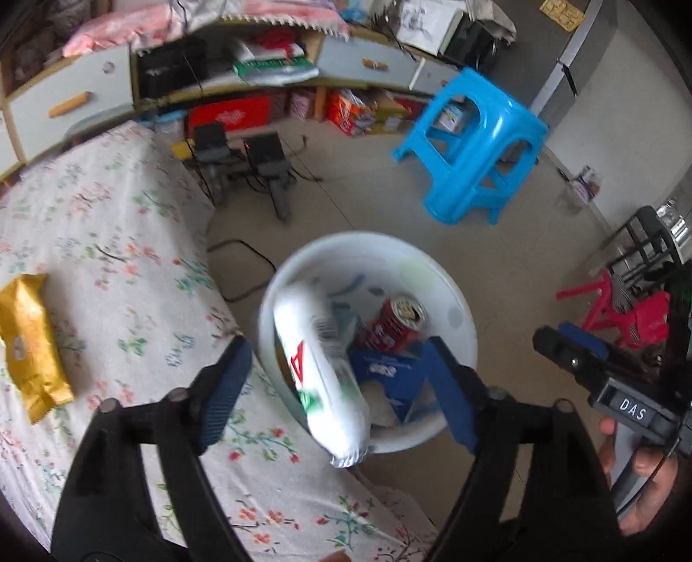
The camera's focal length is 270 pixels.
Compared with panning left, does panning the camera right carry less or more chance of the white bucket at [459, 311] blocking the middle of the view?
more
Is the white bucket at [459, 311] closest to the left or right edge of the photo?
right
